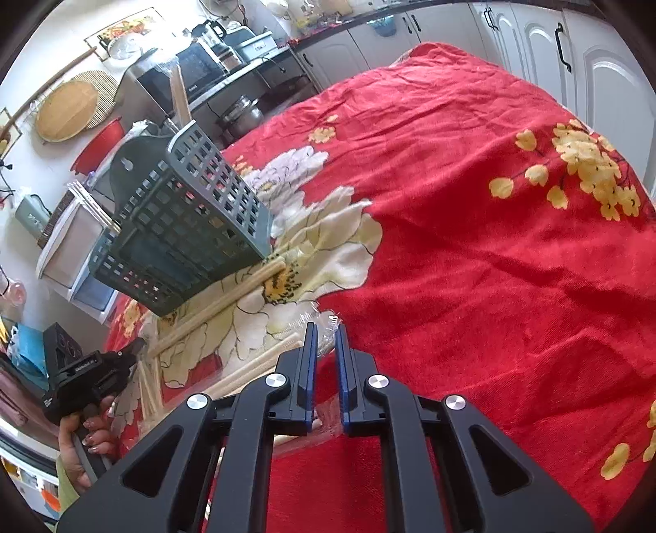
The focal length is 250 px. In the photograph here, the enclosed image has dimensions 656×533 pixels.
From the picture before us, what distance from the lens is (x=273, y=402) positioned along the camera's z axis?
0.071m

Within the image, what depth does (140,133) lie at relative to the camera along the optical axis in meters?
0.662

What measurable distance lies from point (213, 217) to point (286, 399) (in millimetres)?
139

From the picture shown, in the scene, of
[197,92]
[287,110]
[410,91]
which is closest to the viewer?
[410,91]

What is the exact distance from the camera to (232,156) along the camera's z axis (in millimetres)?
454

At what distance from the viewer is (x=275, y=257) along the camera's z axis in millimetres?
187

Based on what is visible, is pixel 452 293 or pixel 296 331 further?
pixel 296 331

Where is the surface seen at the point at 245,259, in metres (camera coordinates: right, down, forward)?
(-0.065, -0.008, 0.197)

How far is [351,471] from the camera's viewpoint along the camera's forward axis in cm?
8.8

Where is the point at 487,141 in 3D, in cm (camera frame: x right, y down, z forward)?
(12.0, -9.5, 14.1)

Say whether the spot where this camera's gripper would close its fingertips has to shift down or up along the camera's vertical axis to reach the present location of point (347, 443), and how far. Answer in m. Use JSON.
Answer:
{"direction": "down", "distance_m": 0.045}

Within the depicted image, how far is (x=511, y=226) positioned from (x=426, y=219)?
5.2cm

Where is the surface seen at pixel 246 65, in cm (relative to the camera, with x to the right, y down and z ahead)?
(-44.7, -115.8, 102.0)

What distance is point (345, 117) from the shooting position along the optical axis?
27.5 cm

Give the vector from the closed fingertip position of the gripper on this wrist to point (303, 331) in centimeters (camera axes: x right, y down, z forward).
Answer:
(-1.4, -0.1, 1.5)

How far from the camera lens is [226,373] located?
157 millimetres

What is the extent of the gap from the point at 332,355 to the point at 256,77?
85.29 inches

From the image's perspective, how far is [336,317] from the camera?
0.139 m

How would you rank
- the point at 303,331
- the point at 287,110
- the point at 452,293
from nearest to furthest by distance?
1. the point at 452,293
2. the point at 303,331
3. the point at 287,110

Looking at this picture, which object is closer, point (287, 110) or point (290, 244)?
point (290, 244)

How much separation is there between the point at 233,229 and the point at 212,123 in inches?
61.37

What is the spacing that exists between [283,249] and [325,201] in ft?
0.158

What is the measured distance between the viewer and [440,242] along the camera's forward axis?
5.09 inches

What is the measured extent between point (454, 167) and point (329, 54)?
1820 mm

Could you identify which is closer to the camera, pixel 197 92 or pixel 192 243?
pixel 192 243

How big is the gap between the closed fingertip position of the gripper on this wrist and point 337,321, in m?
0.013

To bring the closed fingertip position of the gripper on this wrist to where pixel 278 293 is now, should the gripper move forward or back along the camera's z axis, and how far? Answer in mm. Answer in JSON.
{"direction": "forward", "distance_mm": 44}
